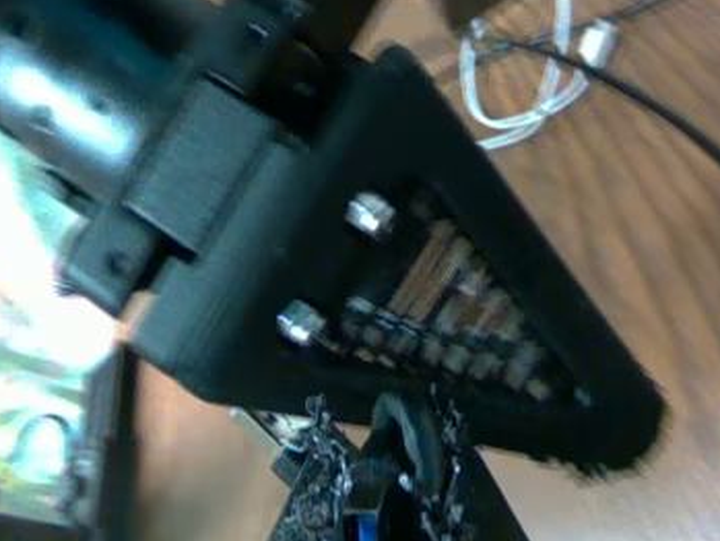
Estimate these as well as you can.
Operator: Distance between the spot at [487, 129] and the spot at [578, 36] please
[A] 71 mm
[B] 11 mm
[C] 20 mm
[D] 38 mm
Robot: A
Operator: Distance between the spot at [477, 343] and the spot at [467, 296] please
Roughly is fine.
Robot: 9 mm.
Operator: Distance between the spot at [172, 401] and the spot at [463, 5] please
[A] 835 mm
[B] 455 mm
Robot: B
Operator: Estimate depth: the spot at [578, 36].
[A] 95 mm
[B] 187 mm
[C] 367 mm
Robot: C
Operator: What is the distance between the camera and the spot at [172, 401]?
[A] 535 mm
[B] 869 mm
Robot: A
Operator: Give the depth of the spot at [343, 387] relative to the camera.
[A] 161 mm
[B] 114 mm
[C] 228 mm
Robot: B
Operator: How far off is the spot at [463, 5] from whoever took this picture?
[A] 298 mm
[B] 613 mm
[C] 145 mm
[D] 1258 mm
Robot: C
Operator: How far does the camera sit from the spot at [487, 129]?
[A] 223 mm
[B] 390 mm
Robot: B
